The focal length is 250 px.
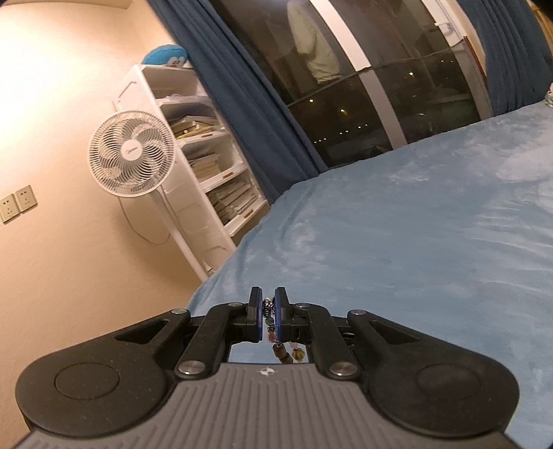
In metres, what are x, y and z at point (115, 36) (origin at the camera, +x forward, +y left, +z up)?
(1.056, 0.970, 1.243)

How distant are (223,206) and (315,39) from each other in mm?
1269

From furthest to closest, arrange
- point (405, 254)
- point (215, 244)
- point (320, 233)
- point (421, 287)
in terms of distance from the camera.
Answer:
point (215, 244) → point (320, 233) → point (405, 254) → point (421, 287)

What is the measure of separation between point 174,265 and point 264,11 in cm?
176.1

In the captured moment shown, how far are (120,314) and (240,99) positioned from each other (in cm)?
120.0

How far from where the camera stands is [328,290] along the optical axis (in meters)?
0.456

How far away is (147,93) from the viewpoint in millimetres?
950

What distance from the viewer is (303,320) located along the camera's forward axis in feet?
0.317

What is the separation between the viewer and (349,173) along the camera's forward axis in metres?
1.122

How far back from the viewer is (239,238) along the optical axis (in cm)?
123.9

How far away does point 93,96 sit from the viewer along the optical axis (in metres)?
0.927

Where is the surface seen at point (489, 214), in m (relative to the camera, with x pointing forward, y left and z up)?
(0.370, -0.433, 0.036)

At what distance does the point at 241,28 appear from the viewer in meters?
1.407

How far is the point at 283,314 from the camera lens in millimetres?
99

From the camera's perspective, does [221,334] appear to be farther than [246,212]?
No

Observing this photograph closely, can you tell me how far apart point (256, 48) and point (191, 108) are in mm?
746

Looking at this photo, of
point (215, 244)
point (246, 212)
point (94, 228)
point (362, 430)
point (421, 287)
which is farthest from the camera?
point (246, 212)

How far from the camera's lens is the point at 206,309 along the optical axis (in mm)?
588

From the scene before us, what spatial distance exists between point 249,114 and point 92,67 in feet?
3.147

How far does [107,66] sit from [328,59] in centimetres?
135.6

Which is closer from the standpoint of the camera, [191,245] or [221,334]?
[221,334]

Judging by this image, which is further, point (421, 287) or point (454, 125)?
point (454, 125)

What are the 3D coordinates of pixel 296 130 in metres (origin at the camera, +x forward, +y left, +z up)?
(1.304, -0.145, 0.545)
